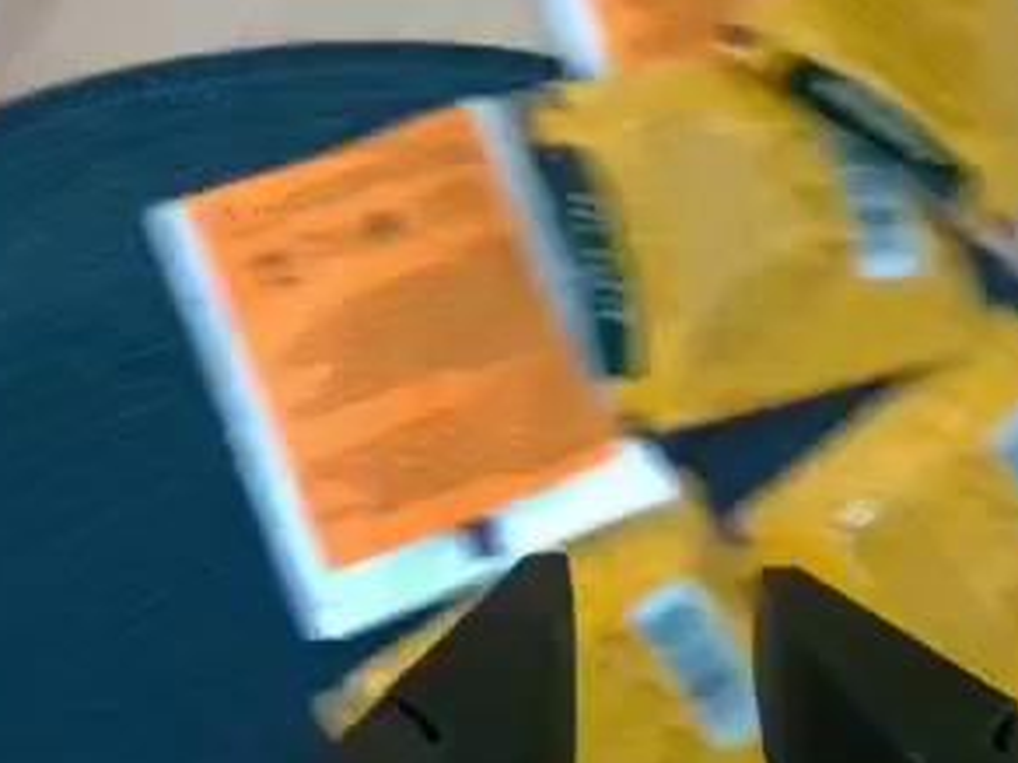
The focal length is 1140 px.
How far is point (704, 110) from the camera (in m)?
0.207
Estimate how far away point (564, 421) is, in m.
0.202
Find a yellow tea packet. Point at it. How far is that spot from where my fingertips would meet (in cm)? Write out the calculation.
Where the fingertips would meet: at (681, 611), depth ≈ 11.0 cm
Yellow tea packet: at (771, 285), depth ≈ 20.5 cm
Forward = object depth - fingertip depth = 20.5 - 11.0 = 9.5 cm
Right of the fingertips ≈ 2.5 cm
Down from the fingertips ≈ -4.2 cm
Distance = √(forward² + right² + down²) = √(9.5² + 2.5² + (-4.2)²) = 10.7 cm
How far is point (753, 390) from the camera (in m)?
0.204
